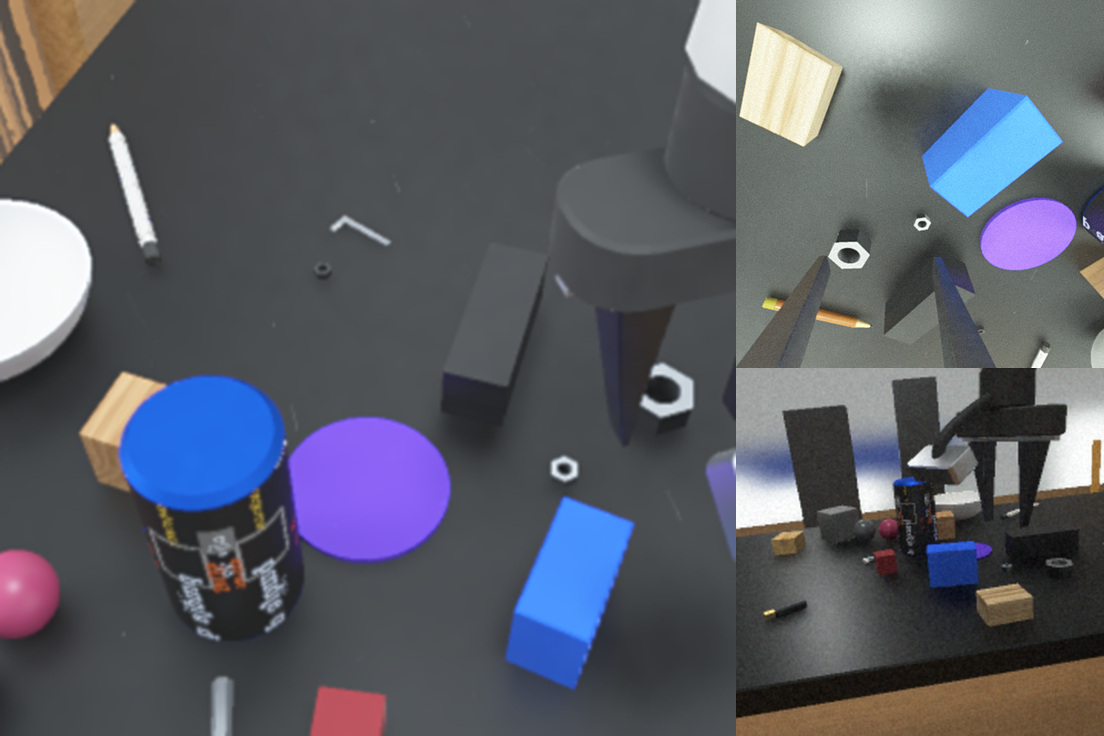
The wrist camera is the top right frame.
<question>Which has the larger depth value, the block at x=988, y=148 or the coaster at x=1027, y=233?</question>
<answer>coaster</answer>
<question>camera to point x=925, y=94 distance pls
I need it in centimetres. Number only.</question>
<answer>14.2</answer>
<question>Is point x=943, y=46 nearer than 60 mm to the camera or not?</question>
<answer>No.</answer>
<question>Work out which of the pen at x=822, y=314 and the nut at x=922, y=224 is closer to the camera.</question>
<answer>nut</answer>
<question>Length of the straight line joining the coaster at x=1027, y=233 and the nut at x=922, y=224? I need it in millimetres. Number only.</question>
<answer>100</answer>
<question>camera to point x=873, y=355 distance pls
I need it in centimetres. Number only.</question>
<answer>30.5</answer>
